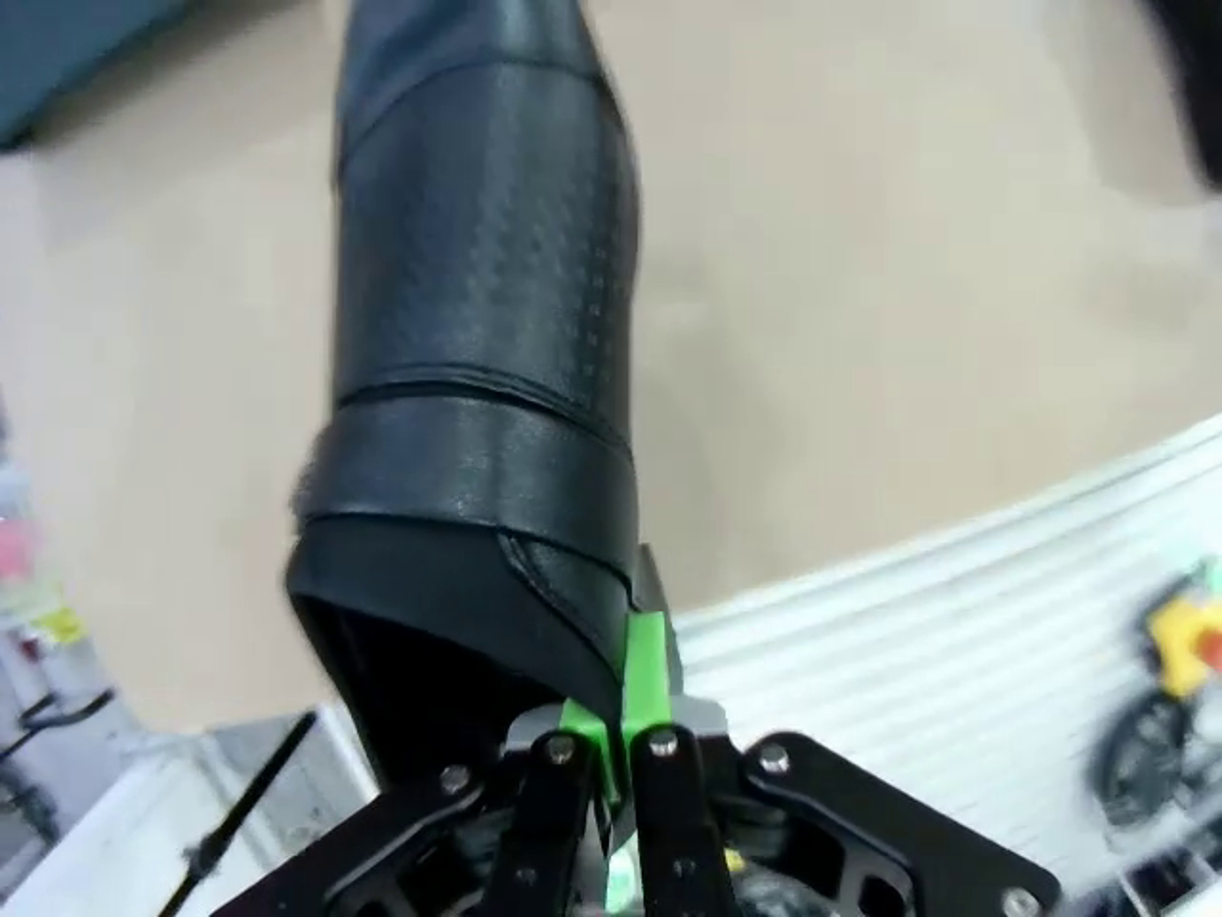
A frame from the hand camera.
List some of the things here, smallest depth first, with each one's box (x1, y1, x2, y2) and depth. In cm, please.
1. black object: [218, 724, 1060, 917], 8.6 cm
2. black object: [286, 0, 638, 785], 10.6 cm
3. yellow emergency stop button: [1148, 592, 1222, 699], 45.2 cm
4. black object: [1094, 692, 1193, 829], 51.8 cm
5. black object: [0, 688, 115, 762], 139.8 cm

